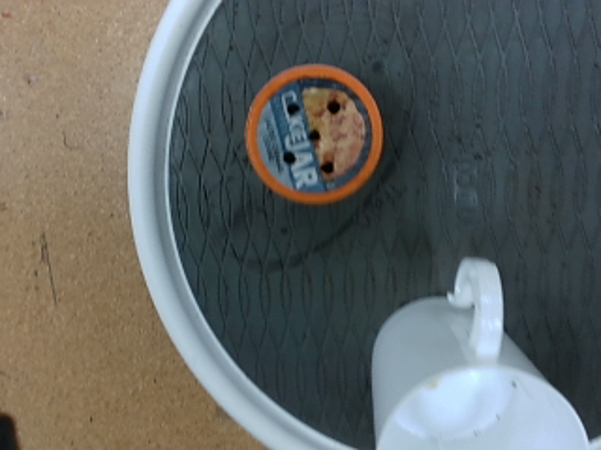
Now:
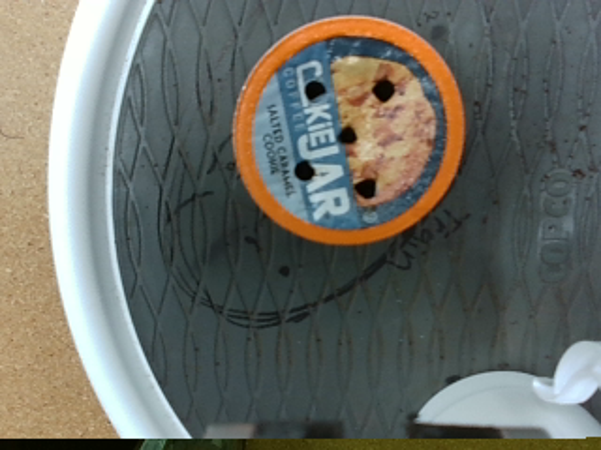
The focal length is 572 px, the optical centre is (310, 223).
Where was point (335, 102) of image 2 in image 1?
[305, 115]
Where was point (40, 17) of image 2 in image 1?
[95, 53]
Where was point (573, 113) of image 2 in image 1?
[471, 116]
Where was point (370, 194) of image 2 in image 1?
[330, 170]
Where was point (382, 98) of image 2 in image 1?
[333, 112]
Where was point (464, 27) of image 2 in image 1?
[395, 63]
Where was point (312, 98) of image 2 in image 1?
[291, 113]
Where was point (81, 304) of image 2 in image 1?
[149, 255]
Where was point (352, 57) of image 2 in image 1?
[313, 88]
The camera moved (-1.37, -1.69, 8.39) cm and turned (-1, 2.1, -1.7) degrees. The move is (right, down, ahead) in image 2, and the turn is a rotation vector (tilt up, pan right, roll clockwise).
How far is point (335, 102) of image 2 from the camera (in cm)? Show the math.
In image 1: (305, 115)
Lens distortion: small
With the camera's turn undone = (305, 115) rotated by (1, -2.1, 1.7) degrees = (287, 104)
Parallax in x = 287 - 335 = -48 px
Pixels from centre = 287 - 310 = -23 px
Depth = (focal length * move right - pixels from centre * move ahead) / parallax = (572 * (-1.37) - (-23) * 8.39) / (-48) = (-783.64 - (-192.97)) / (-48) = -590.67 / (-48) = 12.3 cm
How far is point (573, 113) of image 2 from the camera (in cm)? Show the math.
In image 1: (471, 116)
Lens distortion: small
With the camera's turn undone = (471, 116) rotated by (1, -2.1, 1.7) degrees = (452, 111)
Parallax in x = 452 - 573 = -121 px
Pixels from centre = 452 - 310 = 142 px
Depth = (focal length * move right - pixels from centre * move ahead) / parallax = (572 * (-1.37) - 142 * 8.39) / (-121) = (-783.64 - 1191.38) / (-121) = -1975.02 / (-121) = 16.3 cm
